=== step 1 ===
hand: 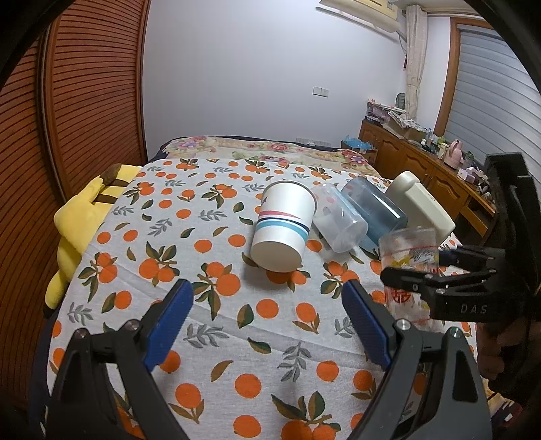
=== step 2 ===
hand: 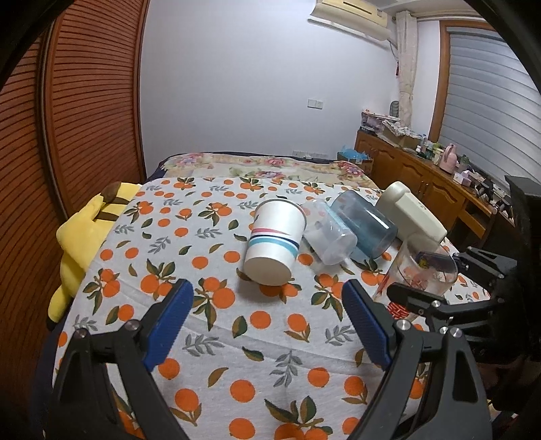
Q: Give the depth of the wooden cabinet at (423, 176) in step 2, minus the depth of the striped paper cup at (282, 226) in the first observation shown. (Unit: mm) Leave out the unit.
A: 1096
